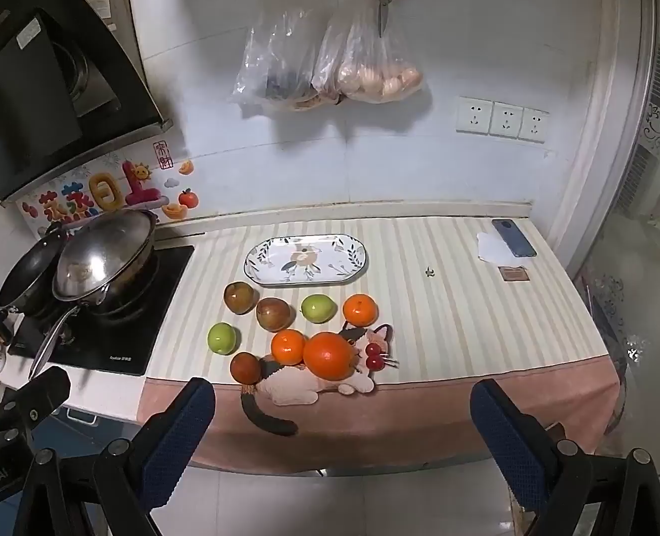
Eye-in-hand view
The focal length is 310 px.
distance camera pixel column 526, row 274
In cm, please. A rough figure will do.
64
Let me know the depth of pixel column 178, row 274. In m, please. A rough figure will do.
0.73
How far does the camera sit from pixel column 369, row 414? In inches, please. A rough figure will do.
18
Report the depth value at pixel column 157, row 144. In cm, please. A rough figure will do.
67
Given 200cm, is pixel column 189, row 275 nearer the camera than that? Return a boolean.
True
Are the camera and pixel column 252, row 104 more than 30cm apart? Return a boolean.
True
